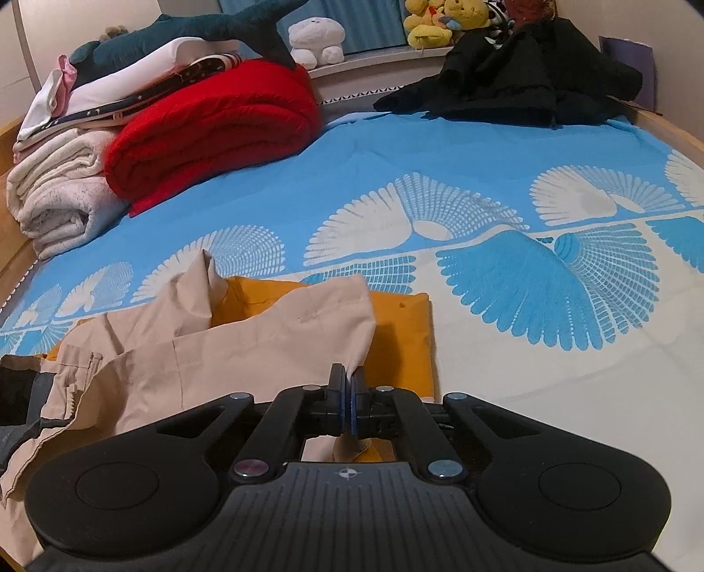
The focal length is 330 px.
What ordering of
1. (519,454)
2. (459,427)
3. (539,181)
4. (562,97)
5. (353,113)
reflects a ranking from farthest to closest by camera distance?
(353,113), (562,97), (539,181), (459,427), (519,454)

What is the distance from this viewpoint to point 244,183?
2.116 feet

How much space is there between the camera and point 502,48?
0.575 metres

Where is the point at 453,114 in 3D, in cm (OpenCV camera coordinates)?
(23.4, -41.0, 64.4)

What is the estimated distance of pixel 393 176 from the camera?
0.484 metres

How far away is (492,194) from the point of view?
0.392 metres

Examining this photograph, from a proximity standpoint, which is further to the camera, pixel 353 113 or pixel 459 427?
pixel 353 113

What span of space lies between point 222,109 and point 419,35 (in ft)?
2.515

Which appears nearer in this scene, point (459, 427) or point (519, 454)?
point (519, 454)

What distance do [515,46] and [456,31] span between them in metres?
0.511

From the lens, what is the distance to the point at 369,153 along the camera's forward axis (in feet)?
1.880

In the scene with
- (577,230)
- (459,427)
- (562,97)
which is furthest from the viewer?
(562,97)

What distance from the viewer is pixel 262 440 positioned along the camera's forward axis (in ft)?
0.220

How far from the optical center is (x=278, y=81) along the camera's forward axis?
641 mm

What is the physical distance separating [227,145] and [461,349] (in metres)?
0.676

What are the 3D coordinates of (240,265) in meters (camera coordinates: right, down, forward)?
(-0.146, -0.039, 0.420)

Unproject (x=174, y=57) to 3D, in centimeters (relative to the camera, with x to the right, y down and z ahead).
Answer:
(-43.2, -58.2, 56.6)

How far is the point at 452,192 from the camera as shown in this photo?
0.416 m

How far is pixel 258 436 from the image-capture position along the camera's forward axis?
0.225ft

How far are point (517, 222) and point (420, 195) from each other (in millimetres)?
140

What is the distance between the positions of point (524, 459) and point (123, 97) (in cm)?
104.6

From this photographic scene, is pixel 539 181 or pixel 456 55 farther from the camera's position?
pixel 456 55

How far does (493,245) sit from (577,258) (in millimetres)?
94
